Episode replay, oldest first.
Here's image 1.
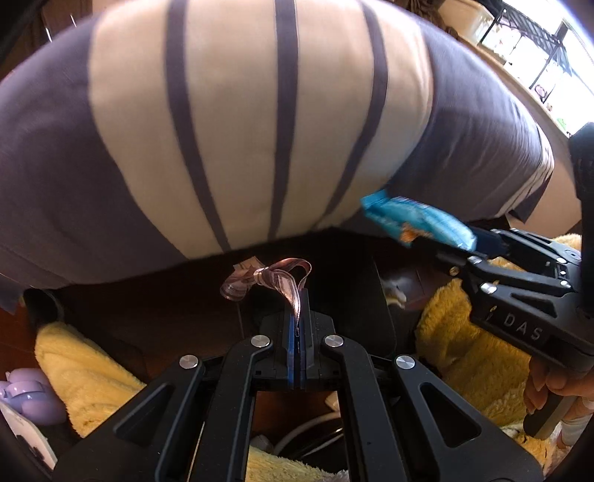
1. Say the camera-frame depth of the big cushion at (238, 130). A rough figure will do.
Approximately 106 mm.
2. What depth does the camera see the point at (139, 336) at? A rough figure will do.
Approximately 374 mm.
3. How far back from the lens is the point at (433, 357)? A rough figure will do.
Approximately 275 mm.
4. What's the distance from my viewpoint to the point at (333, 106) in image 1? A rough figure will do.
Approximately 107 mm.
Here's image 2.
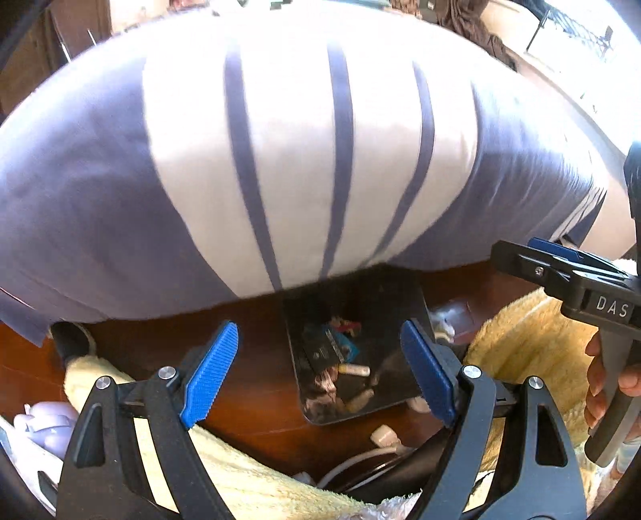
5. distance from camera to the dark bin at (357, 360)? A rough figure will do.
Approximately 467 mm.
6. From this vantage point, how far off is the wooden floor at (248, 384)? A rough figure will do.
Approximately 437 mm.
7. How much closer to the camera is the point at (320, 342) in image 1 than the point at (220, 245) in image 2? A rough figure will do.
84 mm.
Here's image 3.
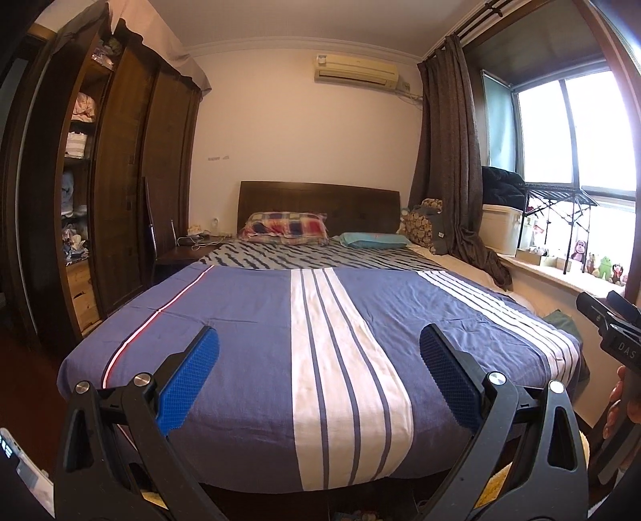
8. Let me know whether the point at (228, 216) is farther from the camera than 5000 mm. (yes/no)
No.
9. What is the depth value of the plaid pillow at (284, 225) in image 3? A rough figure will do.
Approximately 1818 mm.
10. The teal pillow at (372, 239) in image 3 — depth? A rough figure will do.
Approximately 1860 mm.
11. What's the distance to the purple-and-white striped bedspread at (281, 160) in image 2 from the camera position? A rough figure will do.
Approximately 120 mm.
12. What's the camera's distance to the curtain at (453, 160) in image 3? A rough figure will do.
Approximately 1583 mm.
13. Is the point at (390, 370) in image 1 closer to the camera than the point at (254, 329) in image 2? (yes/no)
Yes.
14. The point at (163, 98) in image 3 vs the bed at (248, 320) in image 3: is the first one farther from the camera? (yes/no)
Yes.
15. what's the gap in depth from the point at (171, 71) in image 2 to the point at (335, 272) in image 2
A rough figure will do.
Approximately 201 mm.
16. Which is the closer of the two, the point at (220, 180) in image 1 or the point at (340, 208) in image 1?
The point at (220, 180) in image 1.
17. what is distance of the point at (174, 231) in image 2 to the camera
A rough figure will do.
Approximately 139 mm.
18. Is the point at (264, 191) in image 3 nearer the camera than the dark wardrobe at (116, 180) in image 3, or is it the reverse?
The dark wardrobe at (116, 180) in image 3.
